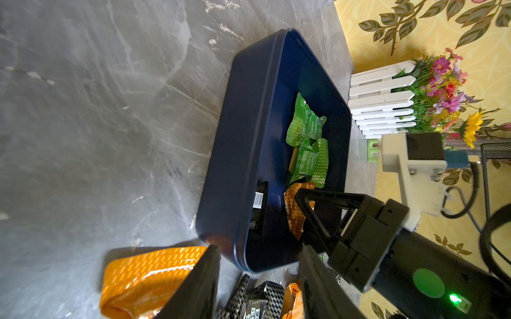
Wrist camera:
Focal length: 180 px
**From the camera's view, is the green packet @ (306, 126) to the left of my hand? Reply YES or NO.**
NO

**In the image, should the green packet @ (306, 126) move up or down to reach the orange packet @ (142, 279)?**
down

**keeping the gripper still, which horizontal direction in the frame should the orange packet @ (142, 279) go to line up with it?**
right

**Determine whether a 0.14 metres forward translation of the gripper moves the fingertips beyond the point level with the green packet @ (306, 126). Reply YES or NO.**
NO

**With respect to the camera, is the orange packet @ (142, 279) moved farther or closer when it's brought to the green packet @ (306, 126)?**
farther

